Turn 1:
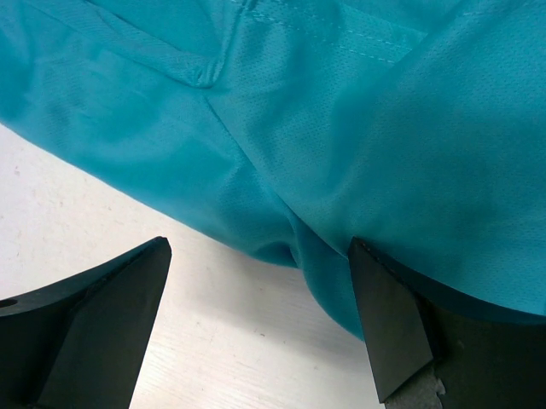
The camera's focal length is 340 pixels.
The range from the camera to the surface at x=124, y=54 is 16.4 centimeters.
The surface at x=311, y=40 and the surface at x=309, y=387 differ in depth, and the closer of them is the surface at x=311, y=40.
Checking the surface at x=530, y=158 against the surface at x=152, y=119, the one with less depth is the surface at x=530, y=158.
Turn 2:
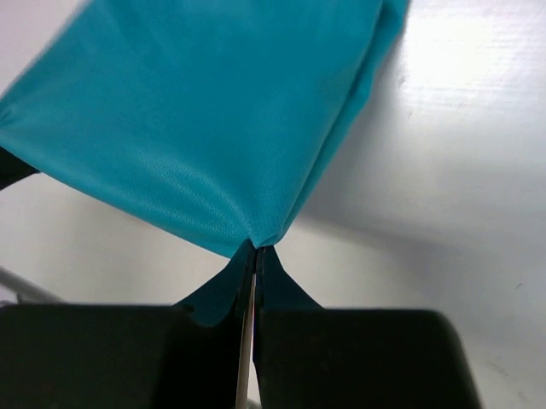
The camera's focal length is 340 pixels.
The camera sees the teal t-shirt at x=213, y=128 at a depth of 19.4 centimeters.
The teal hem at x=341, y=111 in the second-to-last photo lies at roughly 13.1 centimeters from the camera.
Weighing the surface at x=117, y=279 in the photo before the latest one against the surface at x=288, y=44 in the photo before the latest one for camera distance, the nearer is the surface at x=117, y=279 in the photo before the latest one.
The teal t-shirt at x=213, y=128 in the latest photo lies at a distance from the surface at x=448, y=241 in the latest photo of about 17.6 centimeters.
